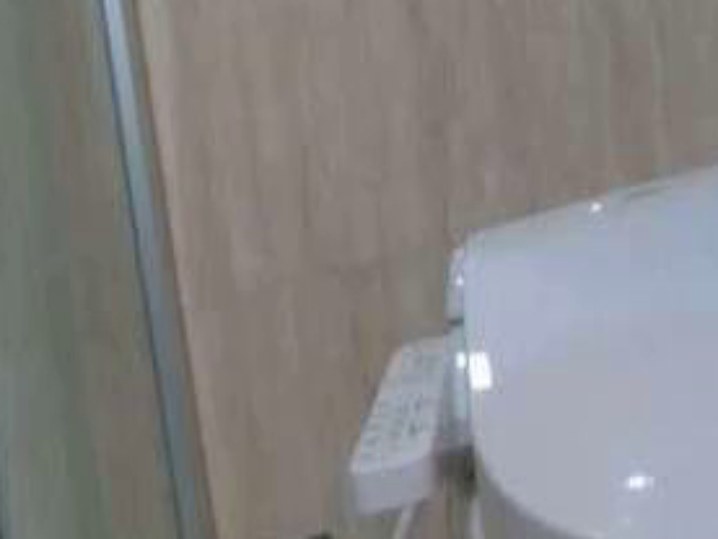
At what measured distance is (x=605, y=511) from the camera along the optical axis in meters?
0.431

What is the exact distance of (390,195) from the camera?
3.549 feet

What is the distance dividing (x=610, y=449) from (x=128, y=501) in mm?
771

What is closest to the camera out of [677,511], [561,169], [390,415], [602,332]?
[677,511]

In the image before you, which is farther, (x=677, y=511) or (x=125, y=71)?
(x=125, y=71)

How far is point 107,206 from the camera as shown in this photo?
1.125m

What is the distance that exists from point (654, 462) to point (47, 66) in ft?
3.015

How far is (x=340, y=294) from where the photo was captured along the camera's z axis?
1.094 m

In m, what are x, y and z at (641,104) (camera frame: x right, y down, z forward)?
(0.358, -0.157, 1.026)

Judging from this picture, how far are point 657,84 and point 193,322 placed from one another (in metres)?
0.637

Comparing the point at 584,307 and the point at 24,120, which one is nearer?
the point at 584,307

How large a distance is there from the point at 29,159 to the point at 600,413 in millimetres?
846

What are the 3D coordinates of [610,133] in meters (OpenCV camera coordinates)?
(0.320, -0.130, 1.033)

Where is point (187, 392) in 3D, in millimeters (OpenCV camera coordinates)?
(-212, 118, 1127)

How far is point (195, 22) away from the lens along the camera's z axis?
1.128m

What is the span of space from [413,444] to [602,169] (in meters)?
0.520

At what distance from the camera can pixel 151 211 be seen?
1116mm

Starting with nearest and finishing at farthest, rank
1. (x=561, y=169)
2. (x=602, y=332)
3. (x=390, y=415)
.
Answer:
1. (x=602, y=332)
2. (x=390, y=415)
3. (x=561, y=169)

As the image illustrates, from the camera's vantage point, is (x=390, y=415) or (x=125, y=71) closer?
(x=390, y=415)

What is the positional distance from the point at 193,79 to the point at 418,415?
586 mm

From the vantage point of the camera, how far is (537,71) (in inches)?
41.31

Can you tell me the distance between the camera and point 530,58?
105.1cm

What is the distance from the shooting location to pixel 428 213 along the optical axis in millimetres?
1073
